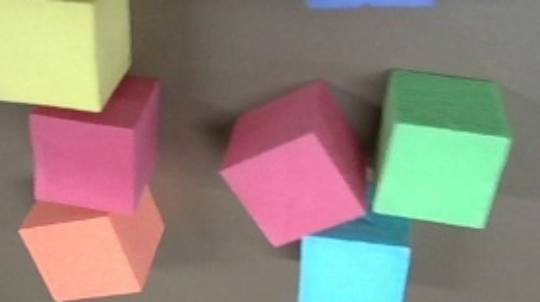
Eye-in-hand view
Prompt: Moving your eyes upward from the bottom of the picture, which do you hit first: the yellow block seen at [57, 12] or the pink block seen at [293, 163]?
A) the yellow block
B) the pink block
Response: B) the pink block

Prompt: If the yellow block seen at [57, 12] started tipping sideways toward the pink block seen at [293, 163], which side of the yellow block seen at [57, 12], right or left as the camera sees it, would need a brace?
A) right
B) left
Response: A) right

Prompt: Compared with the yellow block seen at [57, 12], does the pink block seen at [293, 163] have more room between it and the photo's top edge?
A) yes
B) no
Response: A) yes

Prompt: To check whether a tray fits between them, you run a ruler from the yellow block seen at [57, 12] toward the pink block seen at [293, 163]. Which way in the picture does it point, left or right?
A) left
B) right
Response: B) right

